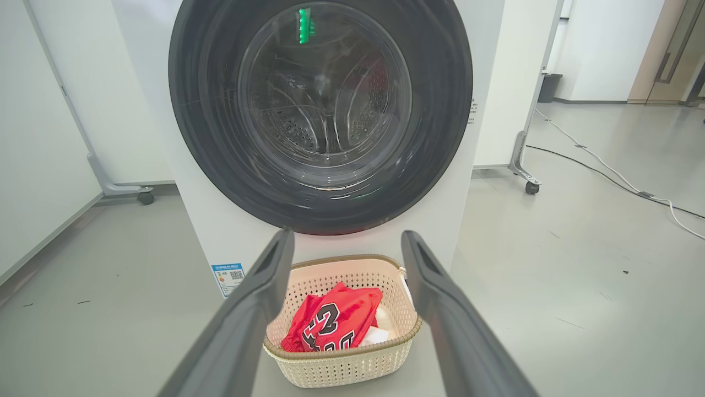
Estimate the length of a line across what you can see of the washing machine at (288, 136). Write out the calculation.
True size ≈ 60.1 cm
Endpoints: (161, 136), (477, 136)
Size in pixels = 477 - 161 = 316 px
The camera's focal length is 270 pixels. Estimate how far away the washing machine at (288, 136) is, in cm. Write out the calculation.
Distance = focal length · true size / size in pixels = 270 · 60.1 / 316 = 51.4 cm
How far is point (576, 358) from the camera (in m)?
0.580
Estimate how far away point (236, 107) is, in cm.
46.3
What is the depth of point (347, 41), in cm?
44.0
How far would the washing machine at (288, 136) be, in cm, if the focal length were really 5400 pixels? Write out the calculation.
Distance = focal length · true size / size in pixels = 5400 · 60.1 / 316 = 1027.0 cm
